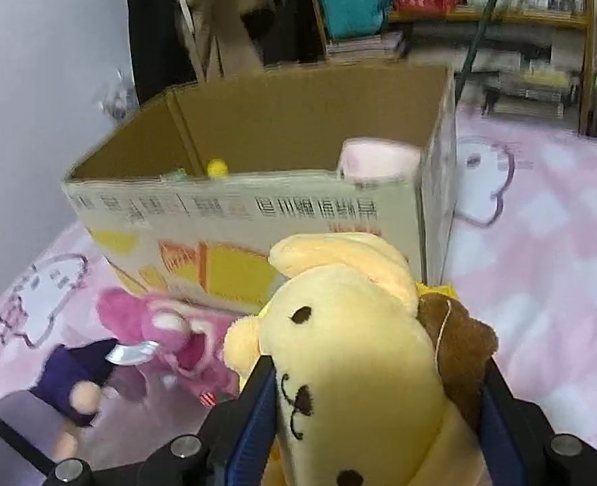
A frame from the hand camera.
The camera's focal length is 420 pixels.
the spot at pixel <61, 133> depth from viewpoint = 107.5 cm
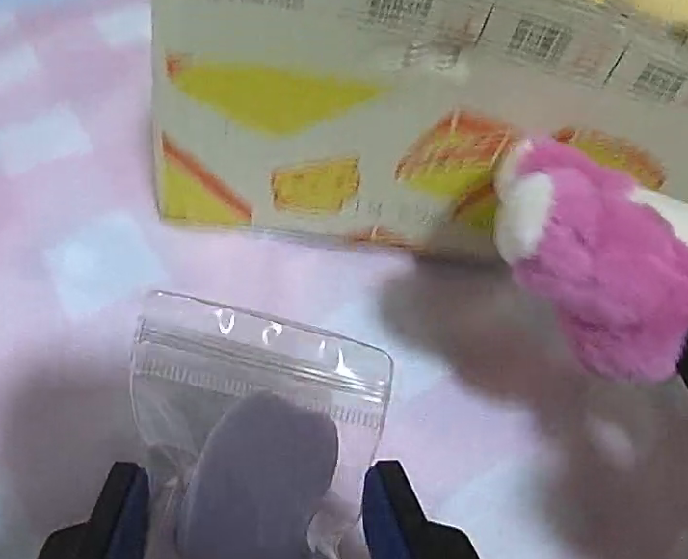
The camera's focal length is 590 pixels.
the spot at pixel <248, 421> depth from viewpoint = 11.4 cm
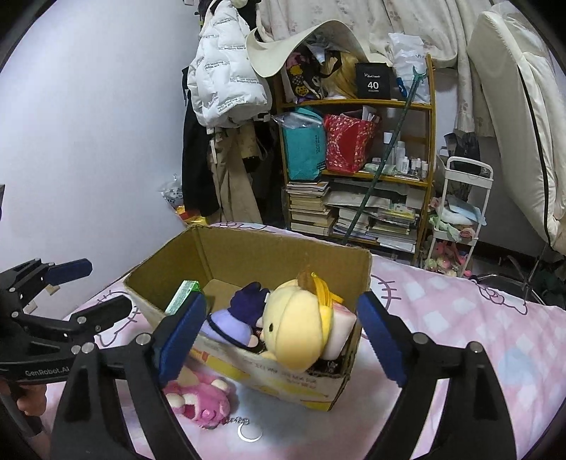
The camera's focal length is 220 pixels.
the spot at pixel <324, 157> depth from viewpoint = 92.5 cm
